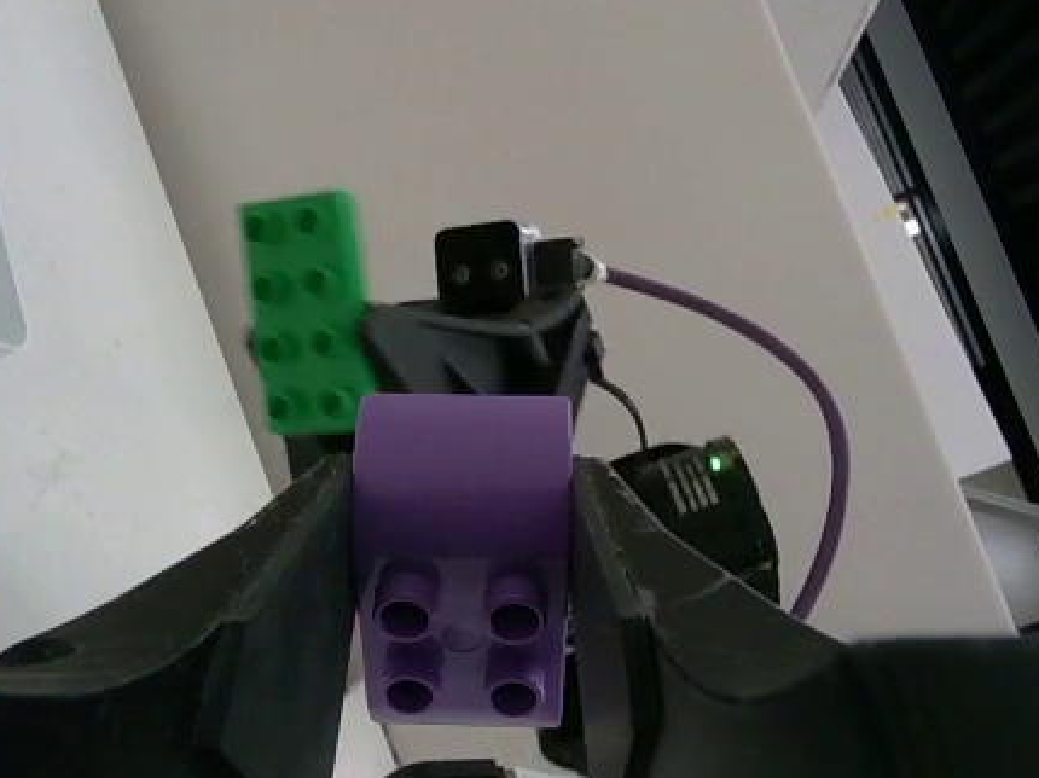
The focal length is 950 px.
Input: Setting something down next to the green brick at 303,247 but not between the purple brick at 465,477 and the green brick at 303,247, which side of the green brick at 303,247 should it go, left or right?
Output: left
Input: After rotating the image 360 degrees, is the green brick at 303,247 on the left or right of the purple brick at 465,477?
Output: left
Input: Does the green brick at 303,247 fail to be nearer the lens than the purple brick at 465,477?
Output: yes
Input: Pushing a blind up over this picture from the bottom, which disappears first: the green brick at 303,247 or the purple brick at 465,477?
Output: the purple brick
